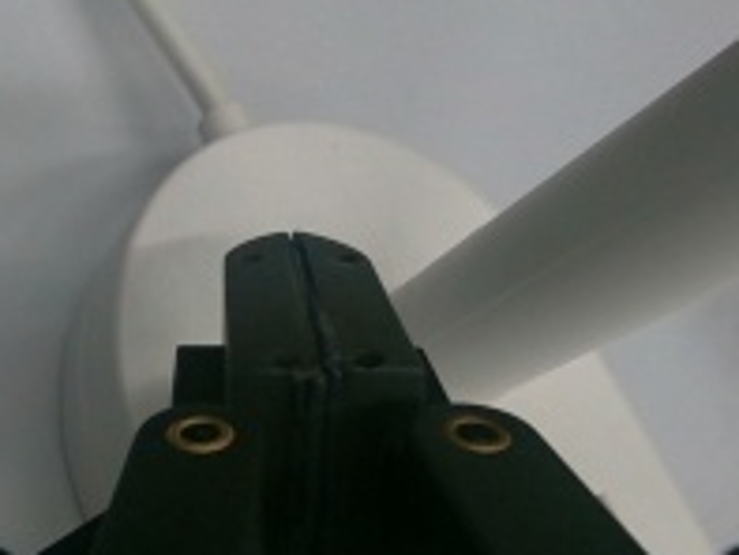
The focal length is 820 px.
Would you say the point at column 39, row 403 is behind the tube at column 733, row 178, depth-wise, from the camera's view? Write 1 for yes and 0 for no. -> 1
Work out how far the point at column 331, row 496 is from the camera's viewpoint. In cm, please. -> 7.9
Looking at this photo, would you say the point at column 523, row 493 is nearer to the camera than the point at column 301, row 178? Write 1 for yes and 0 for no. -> 1
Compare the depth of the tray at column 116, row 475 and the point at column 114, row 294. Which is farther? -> no tray in this image
